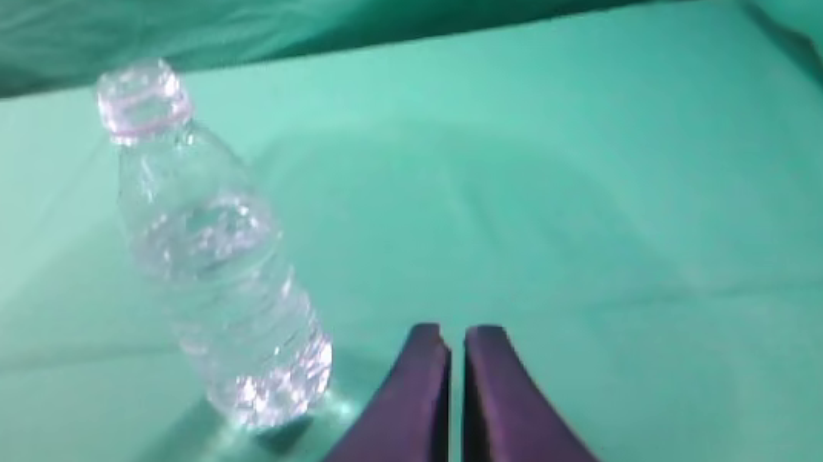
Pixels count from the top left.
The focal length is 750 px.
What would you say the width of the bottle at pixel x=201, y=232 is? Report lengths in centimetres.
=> 5.5
